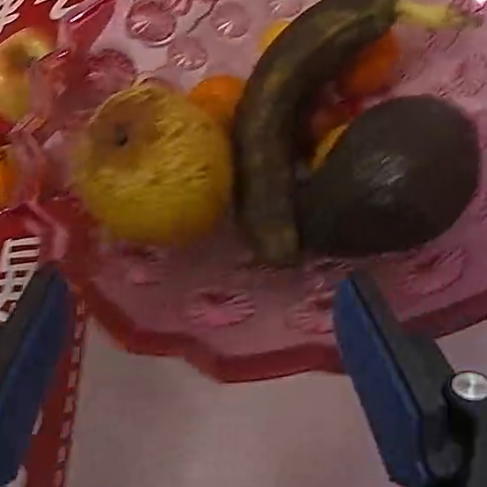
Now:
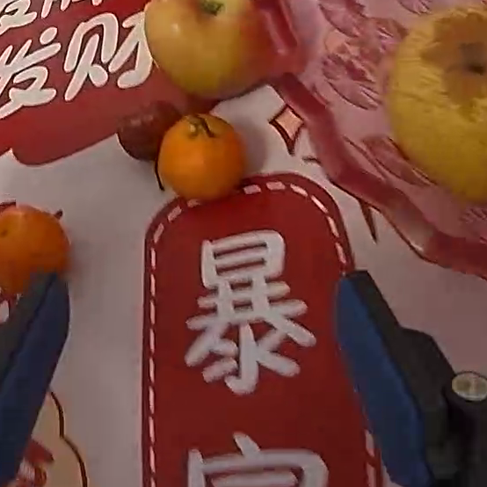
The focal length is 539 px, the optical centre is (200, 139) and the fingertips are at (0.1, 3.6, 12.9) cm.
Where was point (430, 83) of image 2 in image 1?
[84, 151]
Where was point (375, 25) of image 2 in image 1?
[139, 81]
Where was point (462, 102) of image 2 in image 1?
[92, 170]
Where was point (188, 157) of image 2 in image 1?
out of view
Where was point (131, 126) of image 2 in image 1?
out of view
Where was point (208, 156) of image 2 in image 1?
[4, 178]
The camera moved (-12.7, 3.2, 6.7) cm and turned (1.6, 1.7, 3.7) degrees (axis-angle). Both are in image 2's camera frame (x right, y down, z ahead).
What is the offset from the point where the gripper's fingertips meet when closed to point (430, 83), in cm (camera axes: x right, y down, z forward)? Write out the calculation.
Match in image 1: (84, 151)
Lens distortion: large, but it mostly cancels out here
With the camera's turn undone = (84, 151) rotated by (-1.6, -1.7, -3.7) degrees = (69, 174)
Parallax in x = 69 − 430 = -361 px
Pixels from centre = 69 − 200 = -131 px
Depth = (focal length × move right − pixels from centre × move ahead) / parallax = (539 × (-12.7) − (-131) × 6.7) / (-361) = (-6845.3 − (-877.7)) / (-361) = -5967.6 / (-361) = 16.5 cm
Right of the camera ≈ 7.6 cm
Down from the camera ≈ -1.9 cm
Offset = (right, down, depth) − fingertips = (7.6, -1.9, 16.5) − (0.1, 3.6, 12.9) = (7.5, -5.5, 3.6) cm
Between the fingers? no
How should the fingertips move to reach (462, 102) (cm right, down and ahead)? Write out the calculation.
Match in image 1: (92, 170)
Lens distortion: large, but it mostly cancels out here
With the camera's turn undone = (92, 170) rotated by (-1.6, -1.7, -3.7) degrees = (78, 193)
Parallax in x = 78 − 462 = -384 px
Pixels from centre = 78 − 200 = -122 px
Depth = (focal length × move right − pixels from centre × move ahead) / parallax = (539 × (-12.7) − (-122) × 6.7) / (-384) = (-6845.3 − (-817.4)) / (-384) = -6027.9 / (-384) = 15.7 cm
Right of the camera ≈ 8.4 cm
Down from the camera ≈ -1.2 cm
Offset = (right, down, depth) − fingertips = (8.4, -1.2, 15.7) − (0.1, 3.6, 12.9) = (8.3, -4.8, 2.8) cm
Between the fingers? no
